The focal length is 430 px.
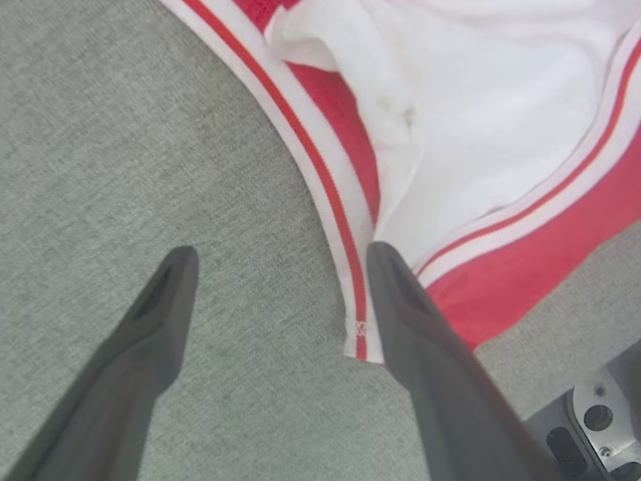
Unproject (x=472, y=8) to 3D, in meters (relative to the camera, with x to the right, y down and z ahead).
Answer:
(0.048, -0.074, 0.134)

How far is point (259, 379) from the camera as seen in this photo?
16.3 centimetres

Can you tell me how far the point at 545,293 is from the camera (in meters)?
0.162

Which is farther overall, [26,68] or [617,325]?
[617,325]

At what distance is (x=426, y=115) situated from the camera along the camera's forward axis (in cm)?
13.4

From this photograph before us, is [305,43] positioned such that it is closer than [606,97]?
Yes

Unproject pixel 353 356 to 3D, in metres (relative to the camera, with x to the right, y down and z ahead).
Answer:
(0.012, 0.041, 0.155)

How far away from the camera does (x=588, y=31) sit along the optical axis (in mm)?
140

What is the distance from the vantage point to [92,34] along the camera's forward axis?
0.135 m

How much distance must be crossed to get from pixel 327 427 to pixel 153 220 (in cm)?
10.4

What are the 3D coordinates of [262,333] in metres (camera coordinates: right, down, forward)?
(-0.022, 0.034, 0.159)

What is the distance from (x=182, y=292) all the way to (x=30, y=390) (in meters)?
0.109

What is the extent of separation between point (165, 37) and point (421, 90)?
0.085 meters

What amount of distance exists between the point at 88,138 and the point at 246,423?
11.9cm

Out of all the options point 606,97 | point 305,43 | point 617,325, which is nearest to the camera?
point 305,43

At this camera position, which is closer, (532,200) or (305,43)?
(305,43)

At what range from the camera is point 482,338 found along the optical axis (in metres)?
0.164

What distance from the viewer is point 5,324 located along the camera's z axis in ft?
0.487

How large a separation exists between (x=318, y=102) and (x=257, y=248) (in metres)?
0.055

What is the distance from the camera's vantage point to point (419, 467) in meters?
0.179

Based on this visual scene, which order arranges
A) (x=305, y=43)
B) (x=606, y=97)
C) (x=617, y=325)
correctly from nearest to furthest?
(x=305, y=43)
(x=606, y=97)
(x=617, y=325)

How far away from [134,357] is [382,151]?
91 mm

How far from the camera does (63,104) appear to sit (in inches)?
5.41
